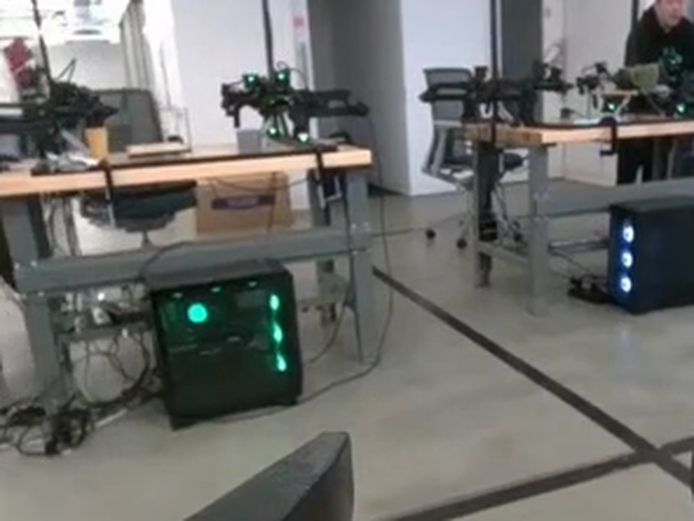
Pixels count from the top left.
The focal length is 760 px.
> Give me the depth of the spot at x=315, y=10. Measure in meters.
6.428 m
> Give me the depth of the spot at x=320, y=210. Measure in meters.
2.933 m
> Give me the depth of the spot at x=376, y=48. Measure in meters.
6.134 m
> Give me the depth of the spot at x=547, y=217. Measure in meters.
3.338 m
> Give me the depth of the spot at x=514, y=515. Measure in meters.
1.887 m
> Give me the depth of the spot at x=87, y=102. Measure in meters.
2.762 m
